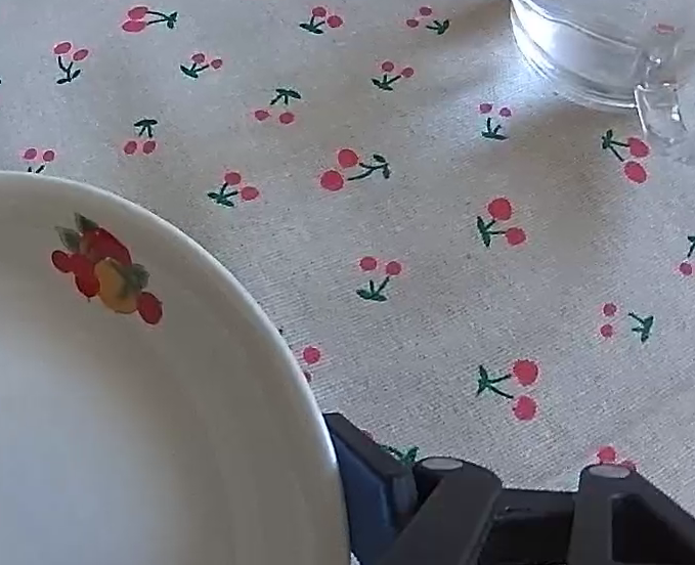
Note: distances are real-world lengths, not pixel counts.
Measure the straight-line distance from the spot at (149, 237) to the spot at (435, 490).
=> 79 mm
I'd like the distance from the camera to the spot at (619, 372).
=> 174 mm
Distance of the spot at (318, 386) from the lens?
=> 175 mm
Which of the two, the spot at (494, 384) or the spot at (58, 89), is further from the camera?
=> the spot at (58, 89)
